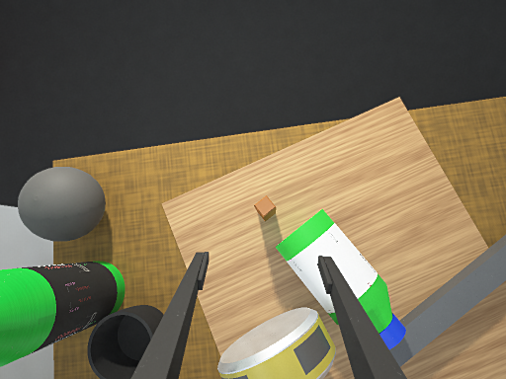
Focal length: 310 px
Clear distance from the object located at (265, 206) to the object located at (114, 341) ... 0.125 m
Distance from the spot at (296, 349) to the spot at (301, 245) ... 0.073 m
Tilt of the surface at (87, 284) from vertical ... 0°
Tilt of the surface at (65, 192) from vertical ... 53°
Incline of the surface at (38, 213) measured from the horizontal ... 22°
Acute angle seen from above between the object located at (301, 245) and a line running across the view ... 52°
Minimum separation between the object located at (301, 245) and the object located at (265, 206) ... 0.024 m
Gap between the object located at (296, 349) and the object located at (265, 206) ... 0.079 m
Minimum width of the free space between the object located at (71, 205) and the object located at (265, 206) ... 0.138 m
